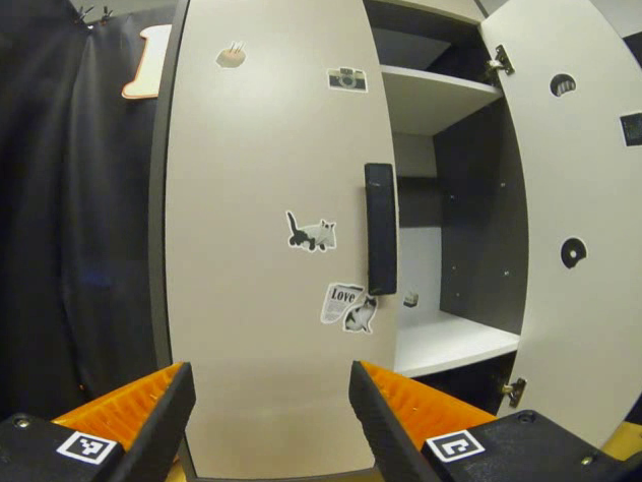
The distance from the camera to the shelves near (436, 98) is 0.47 m.
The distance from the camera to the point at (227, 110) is 0.31 m.
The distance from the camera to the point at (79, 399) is 0.60 m.
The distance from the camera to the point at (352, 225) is 0.34 m.
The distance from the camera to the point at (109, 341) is 0.68 m.
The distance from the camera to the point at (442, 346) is 0.46 m.
